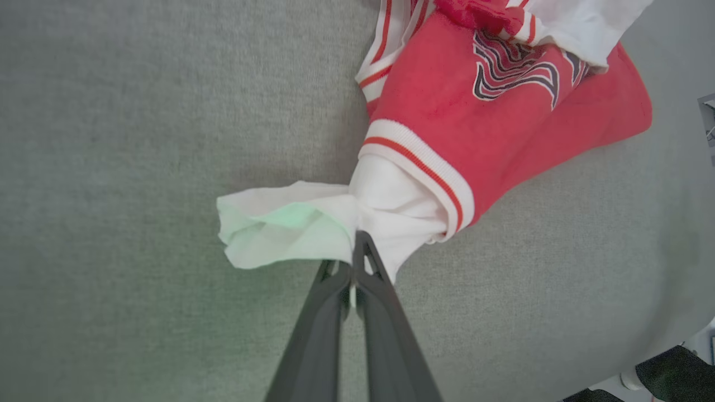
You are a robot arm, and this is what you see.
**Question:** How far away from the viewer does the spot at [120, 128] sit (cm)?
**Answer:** Roughly 12.6 centimetres.

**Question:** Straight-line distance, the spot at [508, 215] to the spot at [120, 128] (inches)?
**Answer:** About 9.5 inches apart.

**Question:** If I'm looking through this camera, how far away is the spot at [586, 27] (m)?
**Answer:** It's about 0.190 metres away.

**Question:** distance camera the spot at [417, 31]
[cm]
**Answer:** The depth is 16.0 centimetres.

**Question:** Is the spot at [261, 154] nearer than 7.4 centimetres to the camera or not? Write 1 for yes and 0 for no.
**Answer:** 0

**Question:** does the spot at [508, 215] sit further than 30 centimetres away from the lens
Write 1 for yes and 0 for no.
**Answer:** 0

